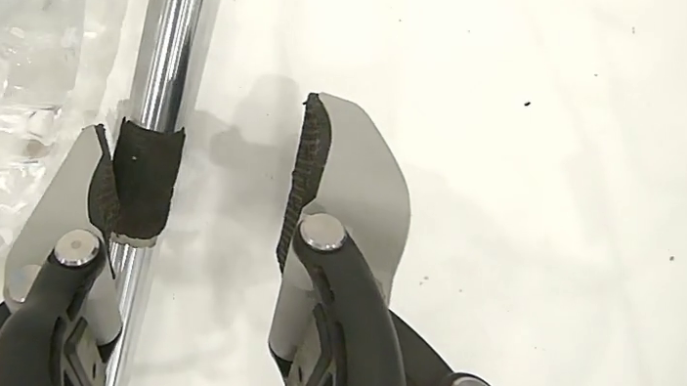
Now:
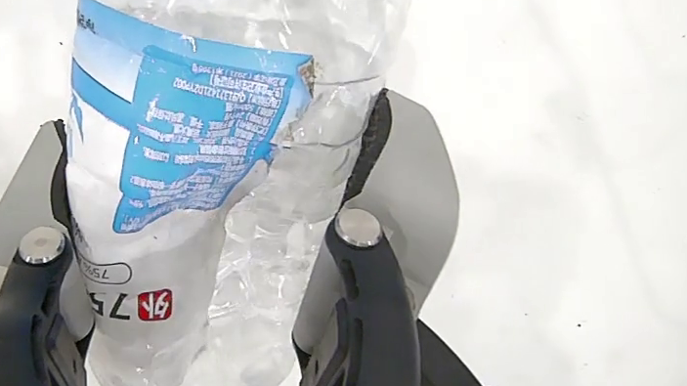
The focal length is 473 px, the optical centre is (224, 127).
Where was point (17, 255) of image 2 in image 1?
on the gripper
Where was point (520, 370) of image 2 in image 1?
hidden
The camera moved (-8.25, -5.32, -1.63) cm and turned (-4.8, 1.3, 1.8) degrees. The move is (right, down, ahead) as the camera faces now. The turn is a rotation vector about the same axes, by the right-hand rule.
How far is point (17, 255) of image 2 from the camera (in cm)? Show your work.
In image 1: it moves with the camera, so can't triangulate
Depth: about 8.9 cm
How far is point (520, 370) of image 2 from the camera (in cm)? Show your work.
In image 1: hidden, so can't triangulate
Depth: about 17.6 cm
